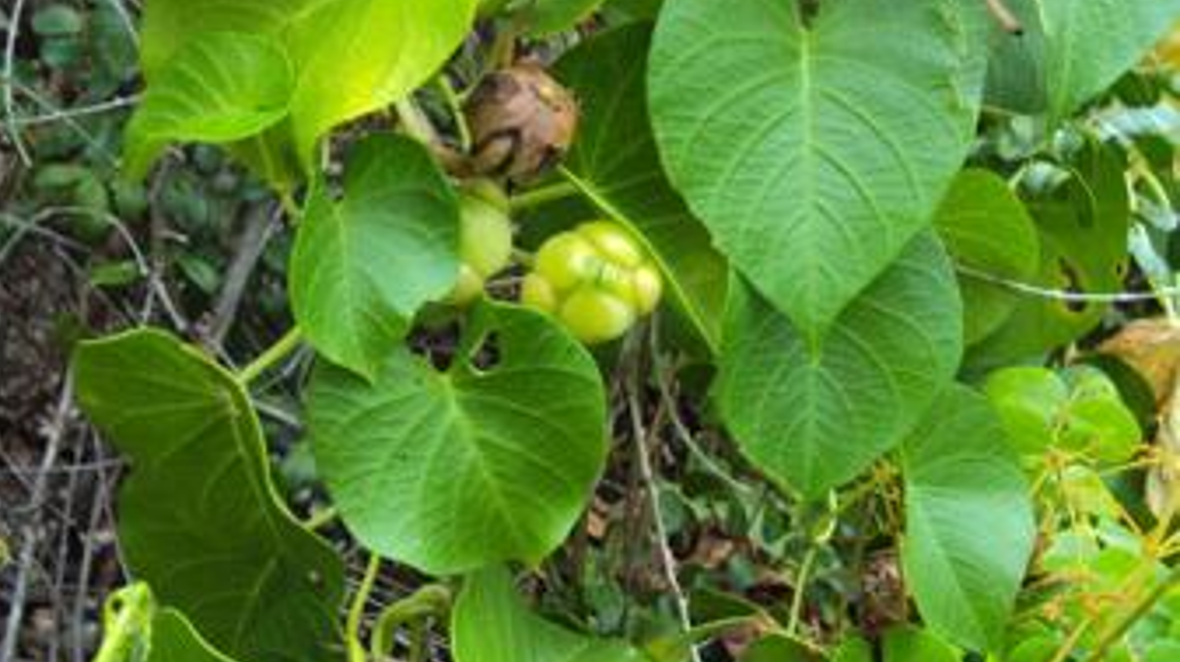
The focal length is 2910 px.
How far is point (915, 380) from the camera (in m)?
0.541
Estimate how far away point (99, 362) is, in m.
0.528
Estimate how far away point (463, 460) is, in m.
0.527
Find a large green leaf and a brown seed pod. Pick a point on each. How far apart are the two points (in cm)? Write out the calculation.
Large green leaf: at (810, 106), depth: about 53.1 cm
Brown seed pod: at (519, 120), depth: about 52.9 cm
Gap across the image: about 5.3 cm
Depth gap = 53.1 - 52.9 = 0.2 cm
Total distance = sqrt(gap across the image^2 + depth gap^2) = sqrt(5.3^2 + 0.2^2) = 5.3 cm
